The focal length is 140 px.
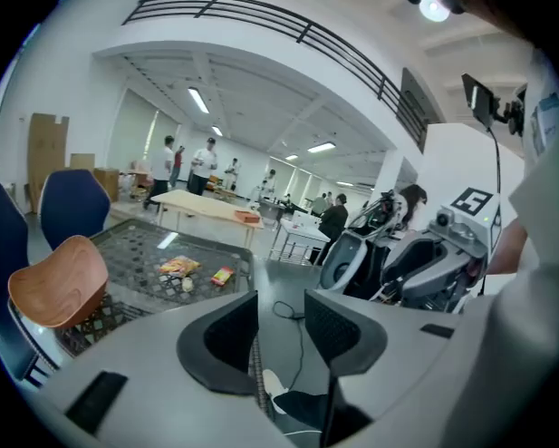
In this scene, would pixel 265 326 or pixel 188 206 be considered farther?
pixel 188 206

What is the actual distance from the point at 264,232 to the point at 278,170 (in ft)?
10.926

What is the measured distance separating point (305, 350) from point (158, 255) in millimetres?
1102

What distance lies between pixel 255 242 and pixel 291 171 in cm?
401.2

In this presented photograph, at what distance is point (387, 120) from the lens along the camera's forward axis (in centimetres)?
147.7

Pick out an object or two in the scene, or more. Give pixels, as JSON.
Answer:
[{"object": "cable", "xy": [302, 343]}]

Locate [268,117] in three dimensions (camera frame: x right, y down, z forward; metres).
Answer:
(-0.294, -2.779, 3.037)

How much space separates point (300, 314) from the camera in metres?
1.093

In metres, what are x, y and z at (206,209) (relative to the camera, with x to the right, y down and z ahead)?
(-0.887, -0.171, 1.540)

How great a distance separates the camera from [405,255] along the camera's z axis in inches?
5.46

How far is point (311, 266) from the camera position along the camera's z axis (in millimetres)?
2080

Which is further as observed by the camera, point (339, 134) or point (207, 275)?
point (339, 134)

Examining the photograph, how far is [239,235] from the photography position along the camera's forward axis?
9.560ft

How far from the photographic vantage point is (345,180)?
196.99 inches

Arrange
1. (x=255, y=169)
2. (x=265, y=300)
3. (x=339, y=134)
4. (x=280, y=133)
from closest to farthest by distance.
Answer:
(x=265, y=300)
(x=339, y=134)
(x=280, y=133)
(x=255, y=169)

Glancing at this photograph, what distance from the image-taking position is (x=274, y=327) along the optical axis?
0.915 metres

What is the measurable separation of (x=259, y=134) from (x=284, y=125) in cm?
164.1

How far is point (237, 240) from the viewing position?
2.653m
